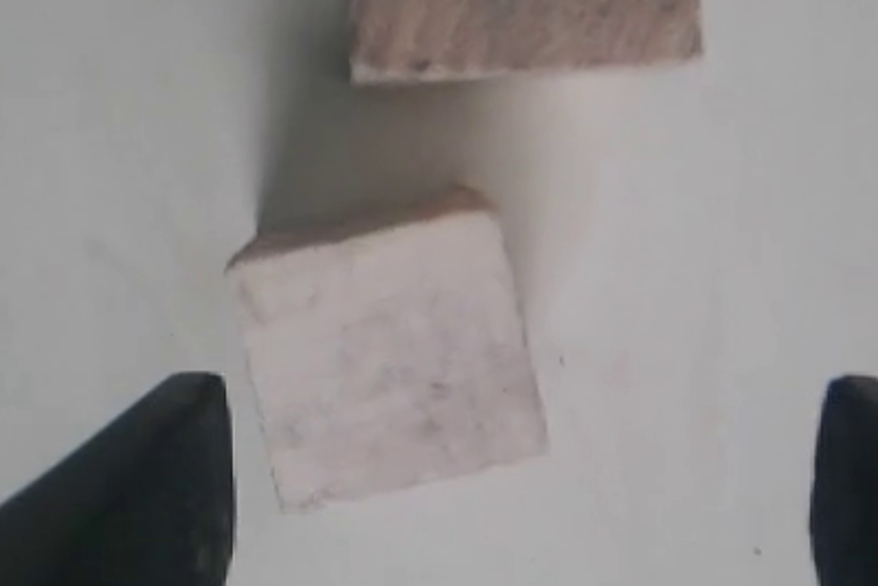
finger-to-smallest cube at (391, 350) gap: 2.9 centimeters.
